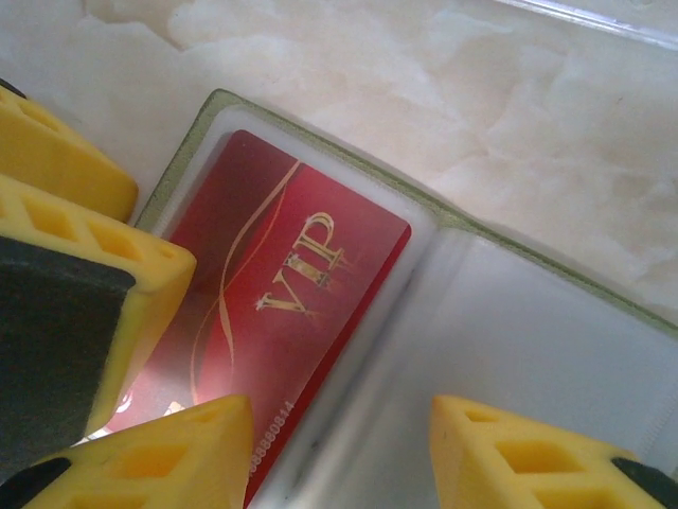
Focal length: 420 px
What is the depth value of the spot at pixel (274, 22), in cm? approximately 12.2 cm
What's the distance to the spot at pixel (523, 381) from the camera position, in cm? approximately 10.7 cm
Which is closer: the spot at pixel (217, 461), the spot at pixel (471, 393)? the spot at pixel (217, 461)
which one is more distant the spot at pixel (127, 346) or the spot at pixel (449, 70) the spot at pixel (449, 70)
